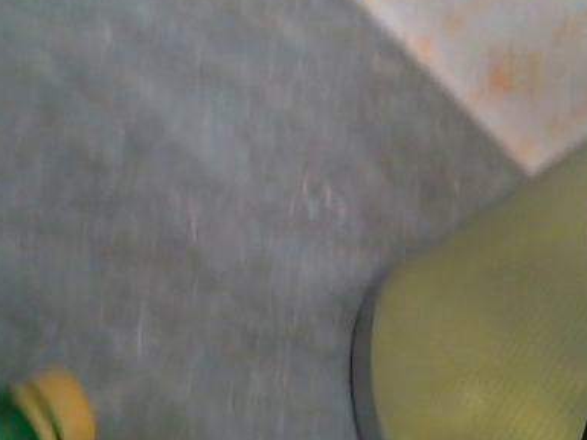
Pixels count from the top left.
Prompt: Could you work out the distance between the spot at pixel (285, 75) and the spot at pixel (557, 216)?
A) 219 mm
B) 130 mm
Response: A)

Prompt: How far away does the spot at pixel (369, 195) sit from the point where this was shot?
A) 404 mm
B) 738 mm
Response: A)

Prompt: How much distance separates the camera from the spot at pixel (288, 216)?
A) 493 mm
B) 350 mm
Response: B)

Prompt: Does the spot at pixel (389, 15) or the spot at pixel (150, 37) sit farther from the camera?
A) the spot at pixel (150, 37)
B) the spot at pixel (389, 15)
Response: B)

